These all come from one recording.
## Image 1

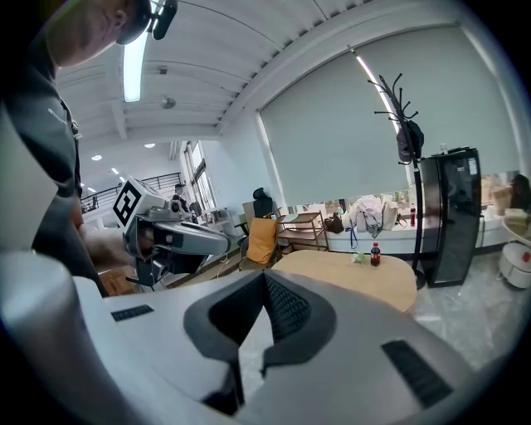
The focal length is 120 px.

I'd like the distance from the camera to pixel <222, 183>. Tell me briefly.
10.4 feet, roughly.
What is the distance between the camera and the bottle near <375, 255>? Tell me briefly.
Roughly 2.0 feet from the viewpoint.
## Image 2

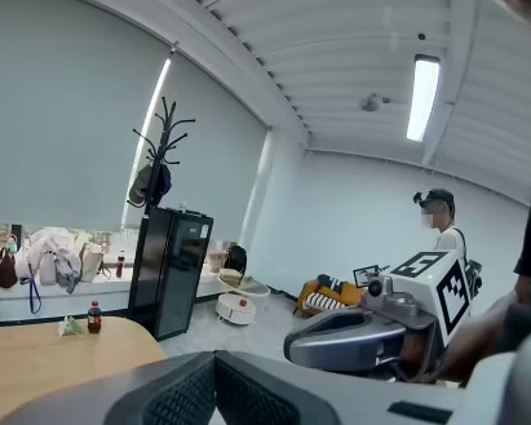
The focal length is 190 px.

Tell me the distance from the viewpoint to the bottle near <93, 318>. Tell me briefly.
1.7 feet, roughly.
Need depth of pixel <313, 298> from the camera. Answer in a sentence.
It's roughly 8.5 feet from the lens.
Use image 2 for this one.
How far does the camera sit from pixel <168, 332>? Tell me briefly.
Looks like 4.0 feet.
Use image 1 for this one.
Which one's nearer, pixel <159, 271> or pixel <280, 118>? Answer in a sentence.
Pixel <159, 271> is closer to the camera.
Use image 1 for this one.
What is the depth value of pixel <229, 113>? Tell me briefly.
Around 6.8 feet.
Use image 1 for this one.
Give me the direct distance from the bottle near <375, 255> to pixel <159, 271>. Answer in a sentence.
It's about 3.2 feet.
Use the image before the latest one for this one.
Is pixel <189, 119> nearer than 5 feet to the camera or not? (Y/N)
N
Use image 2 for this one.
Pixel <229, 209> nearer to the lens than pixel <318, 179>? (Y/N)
Y
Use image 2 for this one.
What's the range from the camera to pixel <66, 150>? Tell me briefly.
About 3.0 feet.
